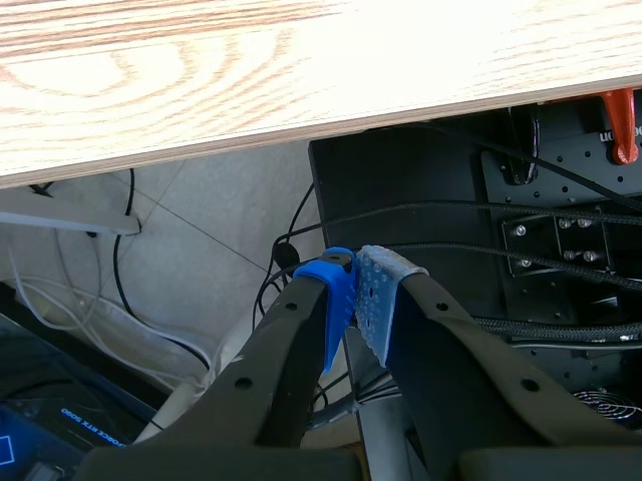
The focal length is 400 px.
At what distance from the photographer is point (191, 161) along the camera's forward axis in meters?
0.847

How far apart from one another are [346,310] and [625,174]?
414 mm

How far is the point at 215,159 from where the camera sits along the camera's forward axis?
851 millimetres

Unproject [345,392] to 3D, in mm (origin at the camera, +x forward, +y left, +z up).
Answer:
(880, -49, -322)

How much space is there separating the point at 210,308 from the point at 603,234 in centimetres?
73.0

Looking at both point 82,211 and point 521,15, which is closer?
point 521,15

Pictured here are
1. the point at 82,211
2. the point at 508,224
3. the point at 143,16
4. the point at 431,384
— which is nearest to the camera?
the point at 431,384

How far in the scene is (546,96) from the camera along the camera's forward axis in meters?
0.153

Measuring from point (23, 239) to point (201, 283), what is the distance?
0.377 m

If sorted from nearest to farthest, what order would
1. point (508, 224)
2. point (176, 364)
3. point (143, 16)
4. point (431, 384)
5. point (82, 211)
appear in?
point (431, 384)
point (143, 16)
point (508, 224)
point (82, 211)
point (176, 364)

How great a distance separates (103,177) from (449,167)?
0.743 m

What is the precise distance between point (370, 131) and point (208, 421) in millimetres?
352

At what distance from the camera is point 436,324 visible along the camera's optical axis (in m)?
0.081

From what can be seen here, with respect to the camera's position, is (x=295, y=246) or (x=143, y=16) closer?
(x=143, y=16)

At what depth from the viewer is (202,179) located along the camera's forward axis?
0.850 meters

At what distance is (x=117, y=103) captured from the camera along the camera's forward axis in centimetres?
12.9

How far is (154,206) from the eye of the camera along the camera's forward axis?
2.763 feet

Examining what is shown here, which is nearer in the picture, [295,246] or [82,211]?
[82,211]

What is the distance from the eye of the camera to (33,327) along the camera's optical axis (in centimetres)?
74.0

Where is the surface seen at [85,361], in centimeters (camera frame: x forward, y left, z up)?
(76.0, 46.3, -22.0)

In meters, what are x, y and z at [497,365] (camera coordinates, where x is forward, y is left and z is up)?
(0.068, -0.030, -0.020)

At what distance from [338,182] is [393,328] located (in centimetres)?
28.5

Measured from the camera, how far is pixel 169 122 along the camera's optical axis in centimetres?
13.1
